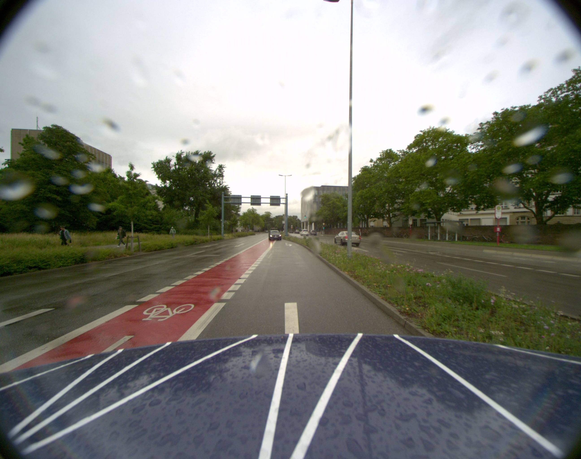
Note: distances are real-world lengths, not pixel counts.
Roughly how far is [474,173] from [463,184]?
1657mm

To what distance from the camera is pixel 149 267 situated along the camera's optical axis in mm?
9671

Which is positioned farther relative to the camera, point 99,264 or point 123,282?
point 99,264

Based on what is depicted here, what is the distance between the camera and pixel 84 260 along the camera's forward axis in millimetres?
9859

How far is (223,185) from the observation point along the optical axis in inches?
1715

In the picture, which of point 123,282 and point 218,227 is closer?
point 123,282

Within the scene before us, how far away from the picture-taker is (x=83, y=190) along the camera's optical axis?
20850 millimetres

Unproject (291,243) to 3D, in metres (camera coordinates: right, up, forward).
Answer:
(-0.05, -1.37, 22.84)

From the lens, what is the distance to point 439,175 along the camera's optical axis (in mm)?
29676

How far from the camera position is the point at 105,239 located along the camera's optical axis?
19.2 metres

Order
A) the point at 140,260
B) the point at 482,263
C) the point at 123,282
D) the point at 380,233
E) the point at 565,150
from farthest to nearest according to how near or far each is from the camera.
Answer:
1. the point at 380,233
2. the point at 565,150
3. the point at 140,260
4. the point at 482,263
5. the point at 123,282

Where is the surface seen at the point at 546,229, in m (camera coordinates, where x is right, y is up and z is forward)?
(28.67, 0.22, 22.97)

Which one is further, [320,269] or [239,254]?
[239,254]

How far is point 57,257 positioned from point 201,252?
783 centimetres

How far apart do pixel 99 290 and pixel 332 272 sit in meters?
7.36

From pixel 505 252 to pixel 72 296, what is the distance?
22594 millimetres

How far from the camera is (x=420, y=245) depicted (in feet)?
75.2

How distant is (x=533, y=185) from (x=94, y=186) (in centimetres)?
4313

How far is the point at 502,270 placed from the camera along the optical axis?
895cm

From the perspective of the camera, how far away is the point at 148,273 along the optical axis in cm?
829

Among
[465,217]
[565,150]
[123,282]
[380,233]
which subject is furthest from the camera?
[465,217]

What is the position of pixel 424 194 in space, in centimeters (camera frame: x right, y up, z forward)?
(1865, 514, 2853)

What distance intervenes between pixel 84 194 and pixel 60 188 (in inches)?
63.6
